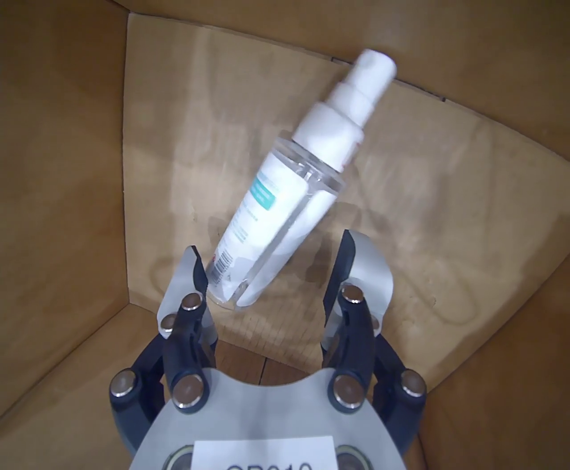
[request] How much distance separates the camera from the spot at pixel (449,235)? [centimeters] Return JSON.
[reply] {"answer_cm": 16.5}
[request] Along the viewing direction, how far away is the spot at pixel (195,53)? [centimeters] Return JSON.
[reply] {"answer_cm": 14.7}
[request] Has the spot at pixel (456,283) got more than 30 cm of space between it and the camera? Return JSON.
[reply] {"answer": false}
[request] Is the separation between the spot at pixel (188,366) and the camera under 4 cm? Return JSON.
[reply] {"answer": false}
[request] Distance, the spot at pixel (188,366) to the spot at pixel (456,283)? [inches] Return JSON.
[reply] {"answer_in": 8.4}
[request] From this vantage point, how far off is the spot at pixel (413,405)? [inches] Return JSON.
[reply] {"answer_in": 2.7}
